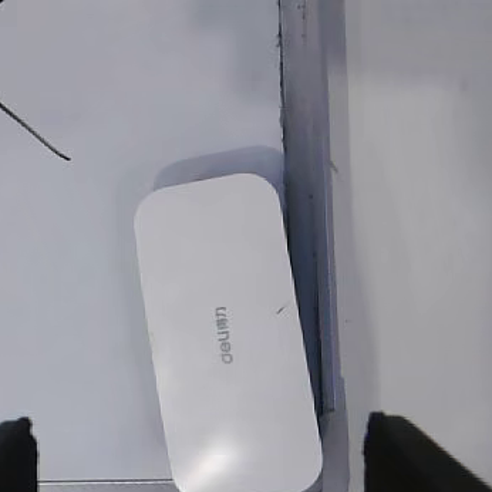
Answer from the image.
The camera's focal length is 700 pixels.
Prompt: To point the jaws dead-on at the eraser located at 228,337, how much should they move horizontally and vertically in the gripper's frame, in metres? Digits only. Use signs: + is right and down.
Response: [0.016, 0.052]

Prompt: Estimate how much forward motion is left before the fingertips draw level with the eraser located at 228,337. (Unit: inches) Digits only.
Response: 6.1

